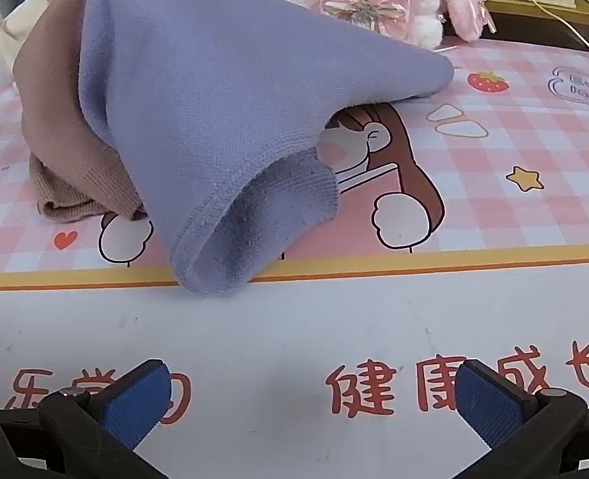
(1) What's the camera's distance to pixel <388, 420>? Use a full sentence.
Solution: Pixel <388, 420> sits 182 millimeters from the camera.
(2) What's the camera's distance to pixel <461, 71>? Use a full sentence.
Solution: Pixel <461, 71> sits 394 millimeters from the camera.
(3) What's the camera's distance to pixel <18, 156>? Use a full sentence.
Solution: Pixel <18, 156> sits 351 millimeters from the camera.
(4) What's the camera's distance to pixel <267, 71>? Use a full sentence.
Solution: Pixel <267, 71> sits 218 millimeters from the camera.
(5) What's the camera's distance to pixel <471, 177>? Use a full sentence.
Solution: Pixel <471, 177> sits 287 millimeters from the camera.
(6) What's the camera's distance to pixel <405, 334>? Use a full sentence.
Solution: Pixel <405, 334> sits 211 millimeters from the camera.
